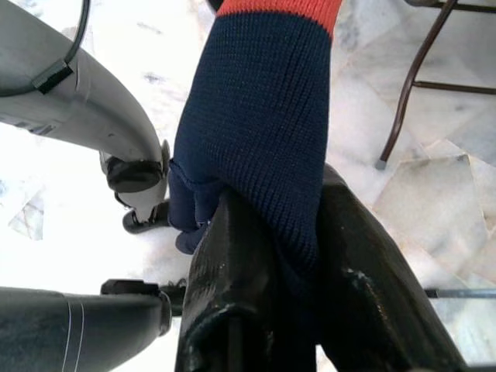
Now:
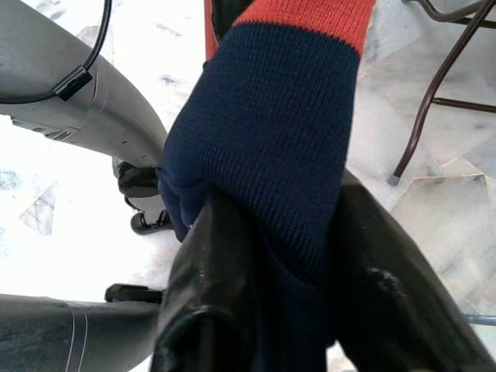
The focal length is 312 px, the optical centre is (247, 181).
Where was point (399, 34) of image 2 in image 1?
[378, 22]
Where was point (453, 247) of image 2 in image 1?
[442, 226]
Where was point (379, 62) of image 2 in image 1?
[360, 50]
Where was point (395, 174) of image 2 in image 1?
[382, 159]
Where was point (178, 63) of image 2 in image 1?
[161, 61]
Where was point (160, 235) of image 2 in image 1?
[153, 233]
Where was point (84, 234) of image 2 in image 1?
[76, 236]
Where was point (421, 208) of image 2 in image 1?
[408, 190]
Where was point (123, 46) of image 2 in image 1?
[104, 47]
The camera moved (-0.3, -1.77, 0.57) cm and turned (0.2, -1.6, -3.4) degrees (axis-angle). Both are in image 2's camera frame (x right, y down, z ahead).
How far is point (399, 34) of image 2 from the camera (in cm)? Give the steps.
Match in image 1: (378, 22)
Lens distortion: small
Without the rotation = (378, 22) rotated by (-0.2, 1.6, 3.4) degrees = (397, 30)
Disparity in y = 30 - 34 = -4 px, too small to triangulate
Estimated depth ≈ 97.1 cm
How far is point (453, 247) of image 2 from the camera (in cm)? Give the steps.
Match in image 1: (442, 226)
Lens distortion: small
Without the rotation = (442, 226) rotated by (-0.2, 1.6, 3.4) degrees = (451, 240)
Disparity in y = 240 - 247 = -7 px, too small to triangulate
Estimated depth ≈ 82.1 cm
